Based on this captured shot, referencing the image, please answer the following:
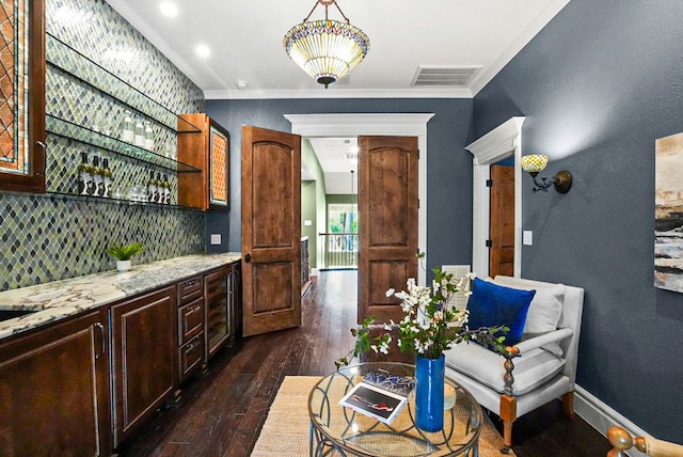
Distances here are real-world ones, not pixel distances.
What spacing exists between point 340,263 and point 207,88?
664 cm

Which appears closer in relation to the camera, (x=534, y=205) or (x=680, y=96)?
(x=680, y=96)

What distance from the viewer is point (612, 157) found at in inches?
81.7

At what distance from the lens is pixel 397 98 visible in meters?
4.29

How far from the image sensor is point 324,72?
2.15 metres

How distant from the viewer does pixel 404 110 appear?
4.30m

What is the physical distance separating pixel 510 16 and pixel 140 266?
12.5 feet

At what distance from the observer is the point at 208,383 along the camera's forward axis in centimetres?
276

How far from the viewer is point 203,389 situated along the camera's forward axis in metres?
2.67

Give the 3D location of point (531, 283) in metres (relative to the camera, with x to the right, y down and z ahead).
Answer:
(1.47, 0.42, 2.57)

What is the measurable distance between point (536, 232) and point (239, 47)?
3262 millimetres

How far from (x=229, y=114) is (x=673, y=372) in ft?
15.4

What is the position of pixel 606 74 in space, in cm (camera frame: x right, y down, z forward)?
(168, -98, 211)

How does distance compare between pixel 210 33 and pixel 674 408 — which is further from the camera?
pixel 210 33

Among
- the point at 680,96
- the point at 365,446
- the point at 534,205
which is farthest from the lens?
the point at 534,205

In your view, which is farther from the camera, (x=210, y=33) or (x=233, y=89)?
(x=233, y=89)

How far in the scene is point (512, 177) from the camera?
423 cm

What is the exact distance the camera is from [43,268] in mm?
2062

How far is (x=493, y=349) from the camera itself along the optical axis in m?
2.22

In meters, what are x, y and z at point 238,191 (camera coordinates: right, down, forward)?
(-1.34, -0.48, 4.32)

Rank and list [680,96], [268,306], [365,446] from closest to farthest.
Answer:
[365,446], [680,96], [268,306]

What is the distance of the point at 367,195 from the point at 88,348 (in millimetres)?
3180

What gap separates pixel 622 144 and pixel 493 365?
1541 mm
